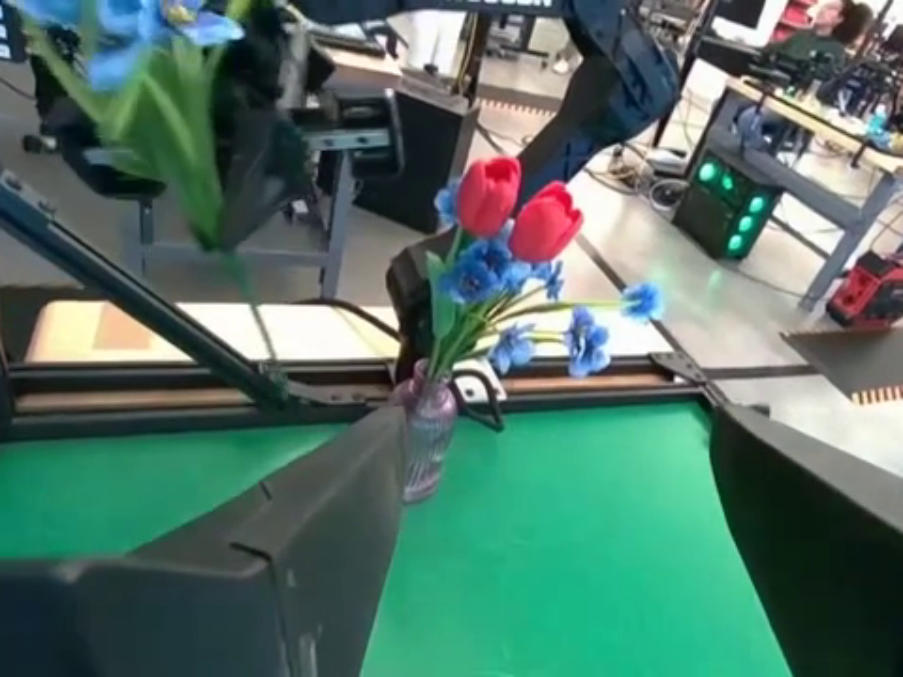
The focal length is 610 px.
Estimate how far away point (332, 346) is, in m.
0.66
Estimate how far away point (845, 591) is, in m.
0.07
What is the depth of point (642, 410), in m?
0.74
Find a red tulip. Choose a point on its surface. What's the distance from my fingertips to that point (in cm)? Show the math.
Where the fingertips would meet: at (555, 438), depth ≈ 10.9 cm
Red tulip: at (550, 219), depth ≈ 32.6 cm
Forward = object depth - fingertip depth = 32.6 - 10.9 = 21.7 cm
Right of the fingertips ≈ 1.8 cm
Down from the fingertips ≈ -8.1 cm
Total distance = √(forward² + right² + down²) = √(21.7² + 1.8² + (-8.1)²) = 23.2 cm
